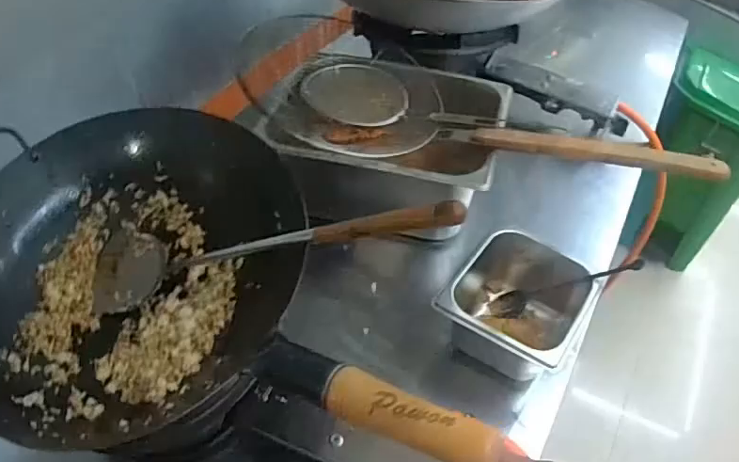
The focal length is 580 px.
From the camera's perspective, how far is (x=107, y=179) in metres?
0.631

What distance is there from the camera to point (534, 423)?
63.6 centimetres

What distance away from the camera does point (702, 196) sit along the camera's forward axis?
1.689m

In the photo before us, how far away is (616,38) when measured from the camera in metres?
1.706

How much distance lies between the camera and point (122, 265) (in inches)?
23.64

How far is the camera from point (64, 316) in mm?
551

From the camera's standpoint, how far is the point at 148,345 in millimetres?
545

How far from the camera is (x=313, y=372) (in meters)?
0.445

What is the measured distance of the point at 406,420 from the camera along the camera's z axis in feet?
1.188

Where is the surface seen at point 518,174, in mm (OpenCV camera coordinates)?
(254, -101, 979)
